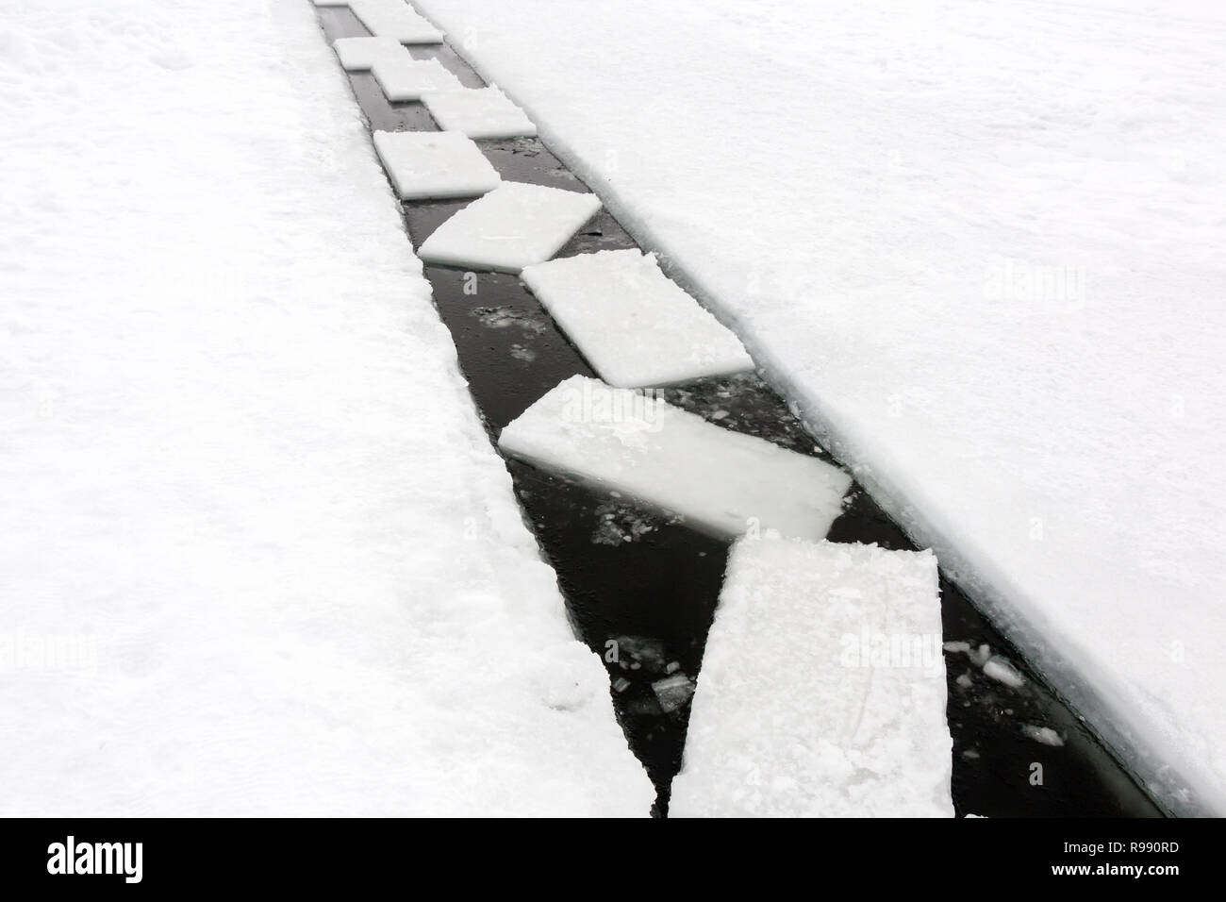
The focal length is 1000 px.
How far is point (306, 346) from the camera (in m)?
3.652
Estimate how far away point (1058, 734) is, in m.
2.602
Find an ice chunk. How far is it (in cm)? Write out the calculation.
Location: (675, 460)
Endpoints: (525, 412), (837, 512)
Span in the image = √((837 − 525)² + (512 − 412)²) = 328 px
Real span ≈ 108.4 cm
Depth = focal length × real span / span in the image = 1000 × 108.4 / 328 = 330.5 cm
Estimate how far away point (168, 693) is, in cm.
245.8
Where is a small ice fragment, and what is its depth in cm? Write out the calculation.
Location: (510, 228)
Endpoints: (417, 253), (599, 201)
Span in the image = √((599 − 417)² + (253 − 201)²) = 189 px
Real span ≈ 89.1 cm
Depth = focal length × real span / span in the image = 1000 × 89.1 / 189 = 471.4 cm
